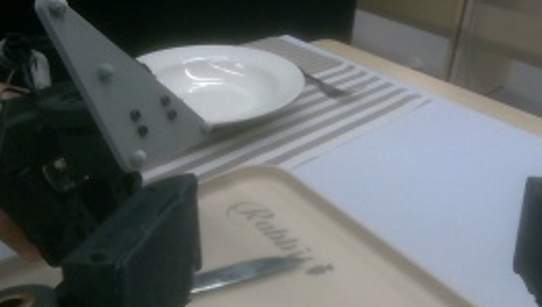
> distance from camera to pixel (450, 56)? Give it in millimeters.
1653 mm
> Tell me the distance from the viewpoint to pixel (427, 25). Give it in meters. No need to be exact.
1.69 m
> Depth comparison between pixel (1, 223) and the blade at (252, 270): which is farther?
The blade at (252, 270)
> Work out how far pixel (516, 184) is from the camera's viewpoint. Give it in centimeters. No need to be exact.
40 cm
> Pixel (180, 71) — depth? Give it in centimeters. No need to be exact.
55 cm
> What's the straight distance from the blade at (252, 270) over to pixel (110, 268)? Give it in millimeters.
249 mm
